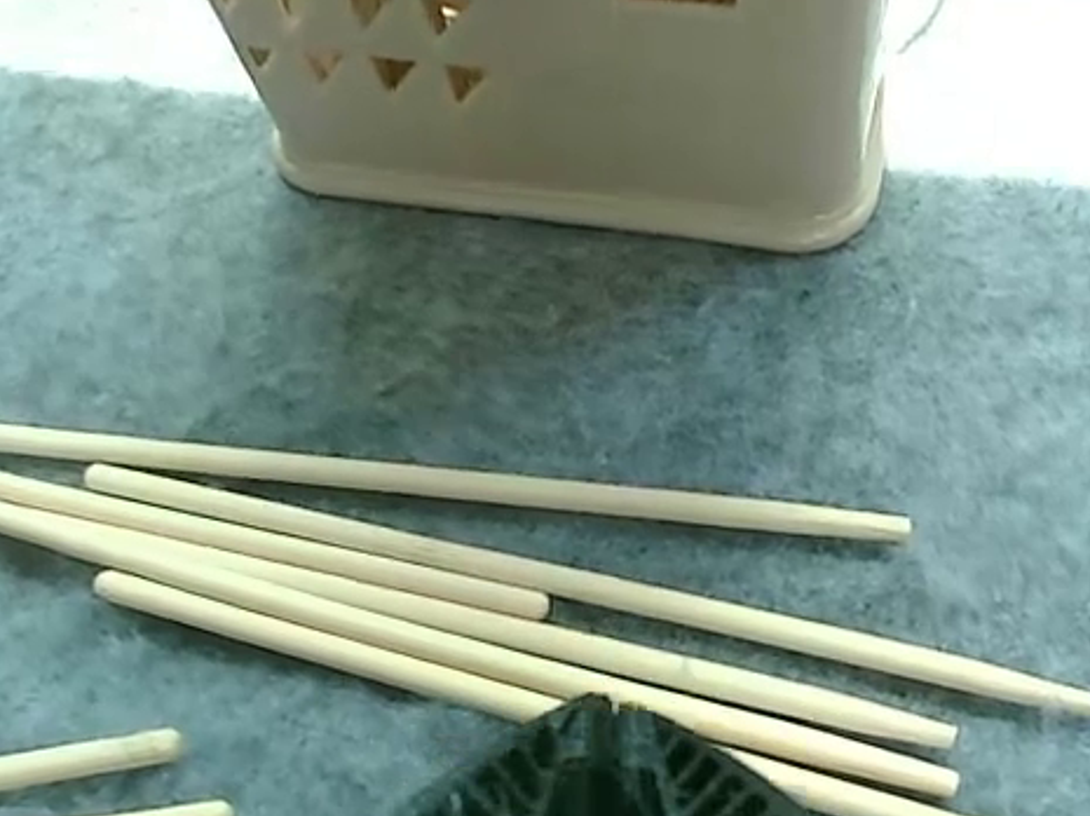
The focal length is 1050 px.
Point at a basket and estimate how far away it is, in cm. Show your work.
Position in the image: (695, 99)
Opposite edges: (268, 105), (877, 105)
Span in pixels = 877 - 268 = 609 px
Physical span ≈ 13.1 cm
Depth = focal length · physical span / span in pixels = 1050 · 13.1 / 609 = 22.6 cm
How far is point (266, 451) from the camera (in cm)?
20.6
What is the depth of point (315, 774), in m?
0.178
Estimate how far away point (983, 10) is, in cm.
26.9
